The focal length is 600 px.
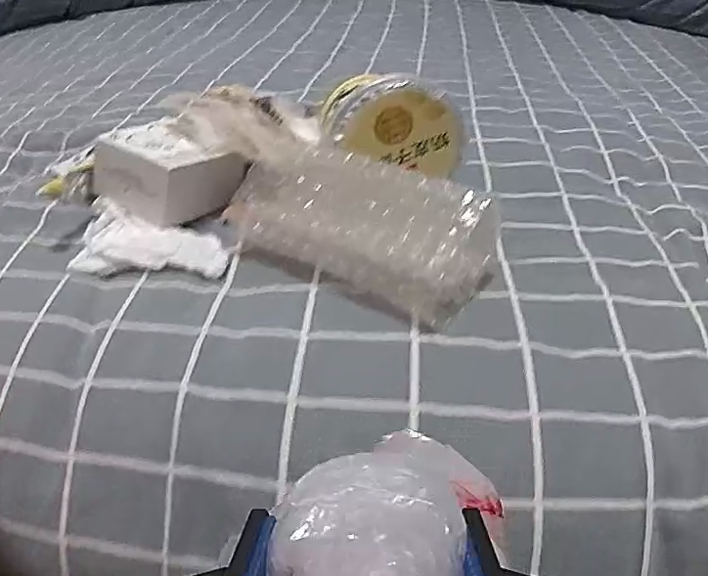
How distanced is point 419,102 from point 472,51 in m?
0.385

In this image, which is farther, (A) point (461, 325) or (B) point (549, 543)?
(A) point (461, 325)

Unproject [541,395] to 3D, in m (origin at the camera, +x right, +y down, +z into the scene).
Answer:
(0.078, 0.043, 0.239)

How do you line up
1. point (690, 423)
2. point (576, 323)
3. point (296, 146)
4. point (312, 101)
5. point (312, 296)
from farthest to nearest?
point (312, 101) > point (296, 146) > point (312, 296) > point (576, 323) > point (690, 423)

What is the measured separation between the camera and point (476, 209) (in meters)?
0.275

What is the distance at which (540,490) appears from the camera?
0.701ft

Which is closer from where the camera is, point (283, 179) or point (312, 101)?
point (283, 179)

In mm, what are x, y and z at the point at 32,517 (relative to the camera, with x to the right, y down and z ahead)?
(-143, 96, 225)

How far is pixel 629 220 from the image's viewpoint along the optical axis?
35.7 cm

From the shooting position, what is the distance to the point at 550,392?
24.0cm

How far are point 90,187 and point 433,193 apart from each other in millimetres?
221

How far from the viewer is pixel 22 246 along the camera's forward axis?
13.63 inches

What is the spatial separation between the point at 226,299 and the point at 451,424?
133 millimetres

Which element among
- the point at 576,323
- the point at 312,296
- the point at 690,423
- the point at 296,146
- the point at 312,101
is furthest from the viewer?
the point at 312,101

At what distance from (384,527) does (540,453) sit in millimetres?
148

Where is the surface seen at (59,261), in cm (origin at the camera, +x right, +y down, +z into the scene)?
(-17.7, -2.1, 33.3)

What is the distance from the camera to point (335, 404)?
24.0 cm

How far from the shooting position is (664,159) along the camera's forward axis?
42.8 cm

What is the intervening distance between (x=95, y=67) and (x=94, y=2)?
0.401 meters

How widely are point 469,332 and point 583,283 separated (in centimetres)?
7.8

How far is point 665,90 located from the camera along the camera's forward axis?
0.587 m

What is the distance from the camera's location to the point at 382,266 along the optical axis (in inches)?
10.86

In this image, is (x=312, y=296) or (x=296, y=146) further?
(x=296, y=146)
